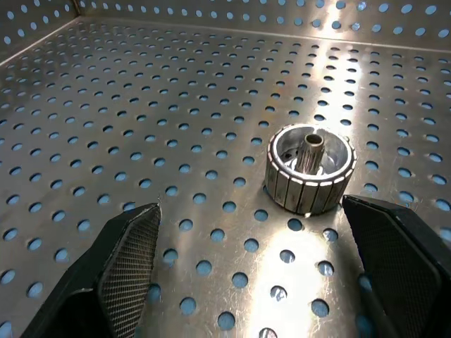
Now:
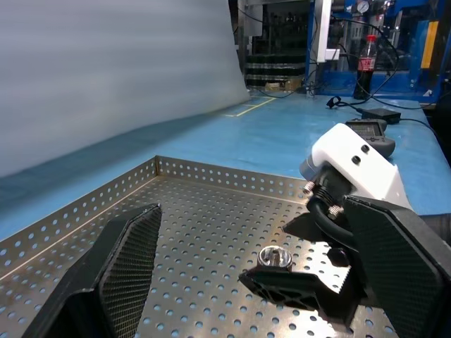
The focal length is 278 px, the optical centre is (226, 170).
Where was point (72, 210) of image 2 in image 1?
out of view
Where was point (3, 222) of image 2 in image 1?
out of view
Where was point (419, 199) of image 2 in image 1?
out of view
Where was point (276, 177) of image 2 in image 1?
out of view
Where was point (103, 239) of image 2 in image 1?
on the gripper
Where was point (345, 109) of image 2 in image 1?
out of view
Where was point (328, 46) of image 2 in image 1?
out of view
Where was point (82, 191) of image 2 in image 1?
out of view
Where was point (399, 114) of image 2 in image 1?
out of view
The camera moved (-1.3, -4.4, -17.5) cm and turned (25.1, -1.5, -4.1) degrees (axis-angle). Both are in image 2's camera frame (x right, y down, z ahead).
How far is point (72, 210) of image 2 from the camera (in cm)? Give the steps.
In image 1: out of view, so can't triangulate
Estimated depth ≈ 35.6 cm
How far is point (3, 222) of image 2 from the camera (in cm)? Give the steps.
In image 1: out of view, so can't triangulate
Estimated depth ≈ 38.3 cm
